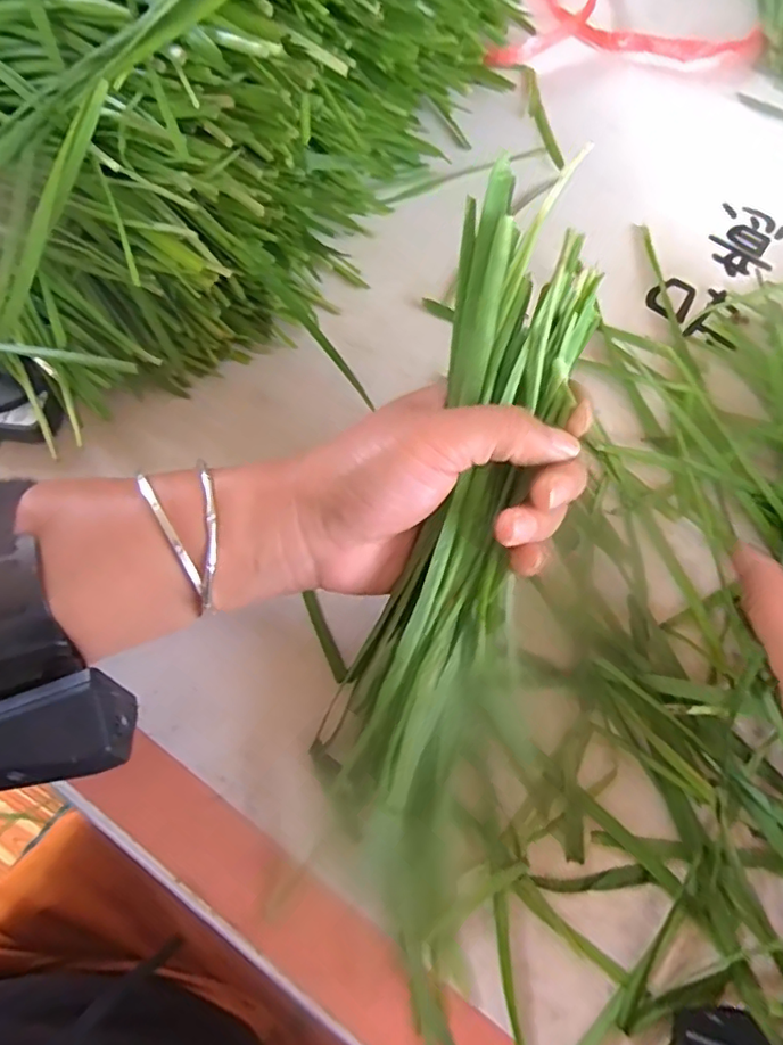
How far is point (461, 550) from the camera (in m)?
0.23
